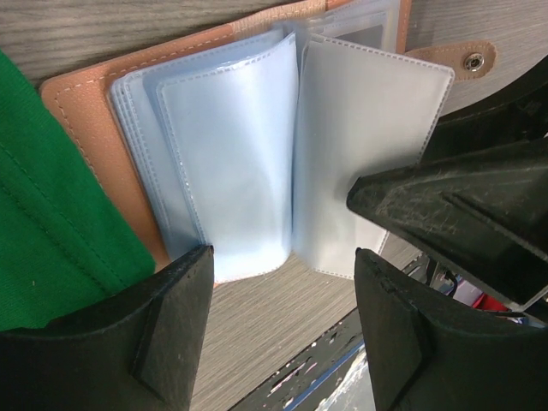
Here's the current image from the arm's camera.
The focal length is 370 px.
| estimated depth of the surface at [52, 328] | 7 cm |
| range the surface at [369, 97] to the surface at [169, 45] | 7 cm |
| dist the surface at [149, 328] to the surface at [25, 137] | 5 cm |
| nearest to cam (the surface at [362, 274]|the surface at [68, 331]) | The surface at [68, 331] |
